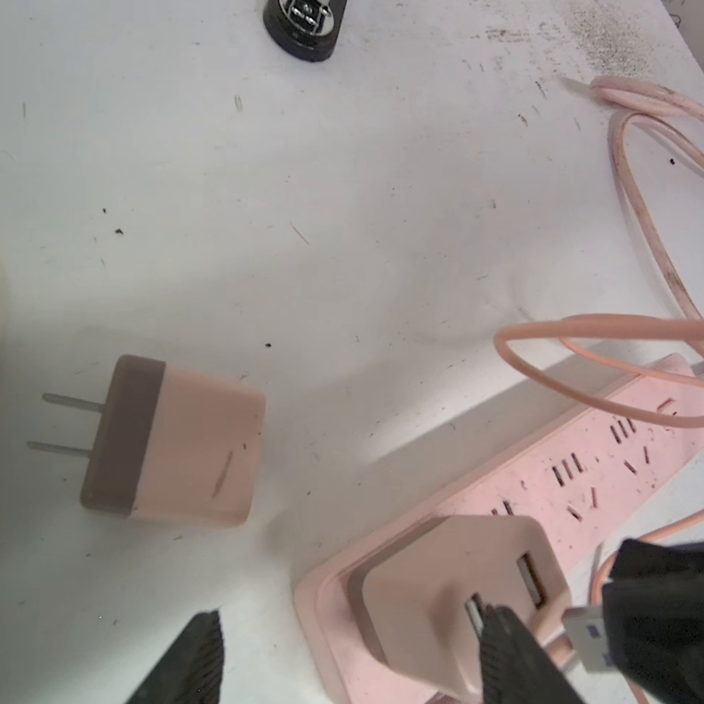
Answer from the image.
In a copy of this image mirrored top-to-bottom, is the loose adapter located at (182, 450) to the left or right of the power strip? Left.
Counting pixel rows from the top of the image, which of the plugged adapter located at (429, 608) or the loose adapter located at (182, 450) has the higher row index? The plugged adapter.
If the image gets a direction arrow showing which way the gripper must move to reach the power strip, does it point right or left? Right.
If a pointer landed on the loose adapter located at (182, 450) when it was meant for the plugged adapter located at (429, 608), which direction would correct it, left or right? Right.
A list sorted from nearest to farthest from the camera puts the plugged adapter located at (429, 608) before the power strip. Is that order wrong or correct? Correct.
Assuming they are the same real size, which would fill less of this camera's frame, the power strip or the plugged adapter located at (429, 608)? The power strip.
